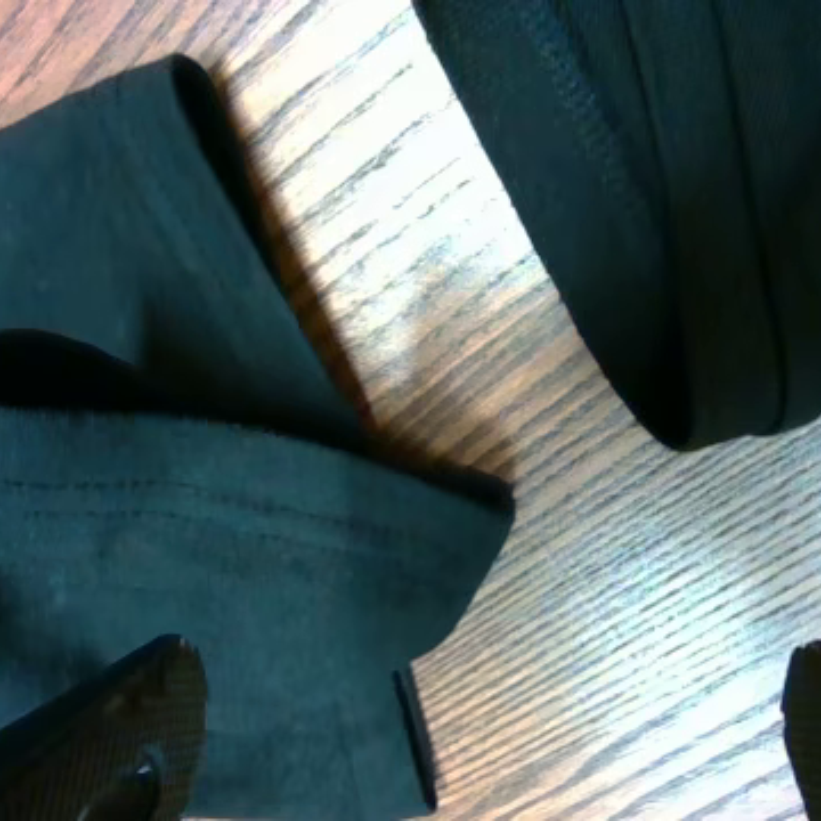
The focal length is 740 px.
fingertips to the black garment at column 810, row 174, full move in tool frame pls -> Right by 5.2cm, then up by 5.6cm, then forward by 5.4cm.
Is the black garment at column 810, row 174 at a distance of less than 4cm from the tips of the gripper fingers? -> No.
